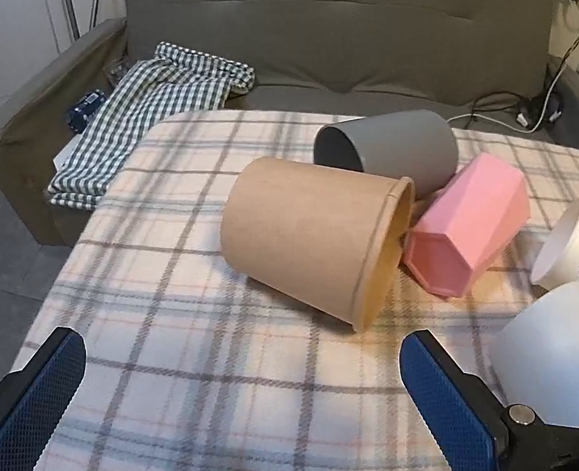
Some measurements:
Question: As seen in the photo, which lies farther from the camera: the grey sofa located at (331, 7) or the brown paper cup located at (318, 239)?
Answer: grey sofa

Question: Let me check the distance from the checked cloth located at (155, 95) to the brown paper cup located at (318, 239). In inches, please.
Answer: 28.4

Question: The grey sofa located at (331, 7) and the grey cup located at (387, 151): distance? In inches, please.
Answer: 29.4

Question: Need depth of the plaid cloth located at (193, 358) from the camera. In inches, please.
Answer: 8.0

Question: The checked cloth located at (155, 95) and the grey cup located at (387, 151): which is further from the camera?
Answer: checked cloth

